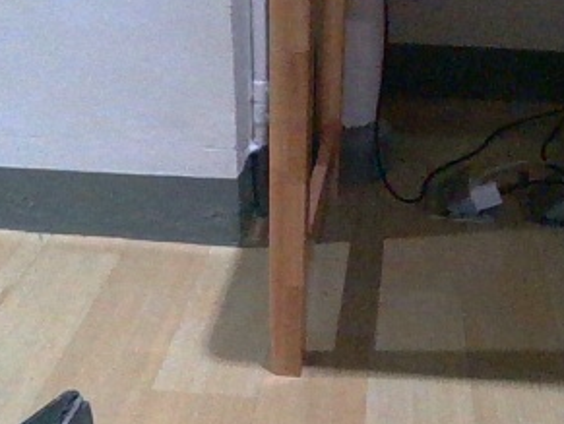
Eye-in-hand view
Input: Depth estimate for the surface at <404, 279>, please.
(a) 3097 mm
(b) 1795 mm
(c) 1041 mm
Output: (c) 1041 mm
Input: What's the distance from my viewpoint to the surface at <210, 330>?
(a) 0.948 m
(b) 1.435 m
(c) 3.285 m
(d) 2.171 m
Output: (a) 0.948 m
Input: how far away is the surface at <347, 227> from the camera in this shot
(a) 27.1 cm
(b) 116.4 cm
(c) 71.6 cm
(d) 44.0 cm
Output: (b) 116.4 cm
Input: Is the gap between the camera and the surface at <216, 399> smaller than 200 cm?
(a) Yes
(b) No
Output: (a) Yes
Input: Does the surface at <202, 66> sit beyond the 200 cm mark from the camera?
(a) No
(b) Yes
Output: (a) No
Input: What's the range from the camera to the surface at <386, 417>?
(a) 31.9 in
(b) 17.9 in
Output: (a) 31.9 in
